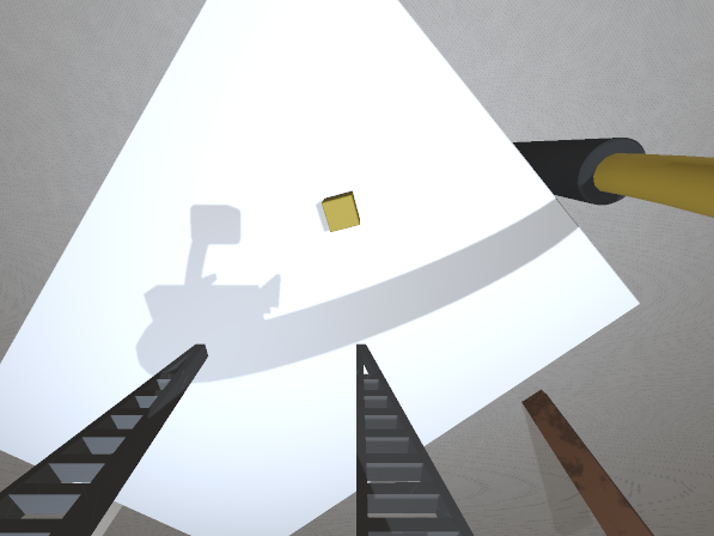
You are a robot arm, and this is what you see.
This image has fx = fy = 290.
Operator: Between the surface at <10, 390> and the surface at <331, 84>, which is at greater depth?
(A) the surface at <10, 390>
(B) the surface at <331, 84>
Robot: (A) the surface at <10, 390>
Operator: Next: the cube seen at <341, 211> or the surface at <461, 256>, which is closer to the camera?
(A) the cube seen at <341, 211>
(B) the surface at <461, 256>
Robot: (A) the cube seen at <341, 211>
Operator: Straight-line distance, the surface at <10, 390> to the cube seen at <341, 211>?
(A) 164.7 cm
(B) 78.7 cm
(C) 37.6 cm
Robot: (B) 78.7 cm
Operator: Could you estimate how far the surface at <526, 126> is from the camera?
(A) 79.8 cm
(B) 118.8 cm
(C) 177.0 cm
Robot: (B) 118.8 cm
Operator: From this vantage point, how far off is the surface at <148, 109>?
(A) 68.6 cm
(B) 38.8 cm
Robot: (B) 38.8 cm
